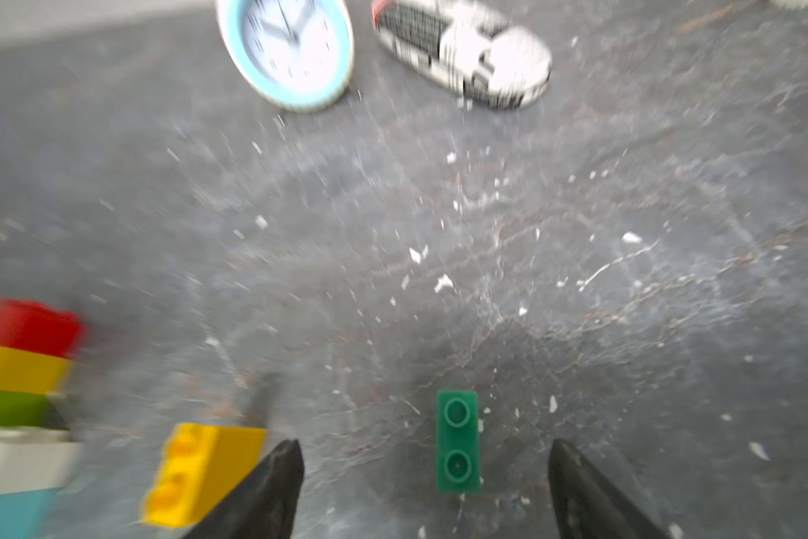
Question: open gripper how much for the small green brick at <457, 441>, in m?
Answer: About 0.016 metres.

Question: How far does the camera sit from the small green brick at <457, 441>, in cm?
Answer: About 11.5 centimetres.

